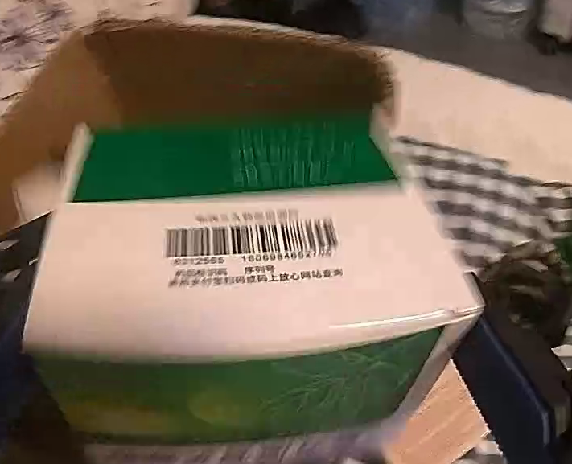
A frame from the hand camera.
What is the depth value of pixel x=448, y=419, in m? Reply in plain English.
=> The z-distance from the camera to pixel x=448, y=419 is 0.265 meters.
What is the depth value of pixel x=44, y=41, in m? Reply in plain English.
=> The z-distance from the camera to pixel x=44, y=41 is 0.391 meters.
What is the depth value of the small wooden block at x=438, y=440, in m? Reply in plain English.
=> The z-distance from the camera to the small wooden block at x=438, y=440 is 0.259 meters.
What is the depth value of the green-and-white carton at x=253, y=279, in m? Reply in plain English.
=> The z-distance from the camera to the green-and-white carton at x=253, y=279 is 0.093 meters.
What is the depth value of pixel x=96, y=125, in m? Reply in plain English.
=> The z-distance from the camera to pixel x=96, y=125 is 0.350 meters.
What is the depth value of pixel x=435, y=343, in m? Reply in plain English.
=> The z-distance from the camera to pixel x=435, y=343 is 0.095 meters.
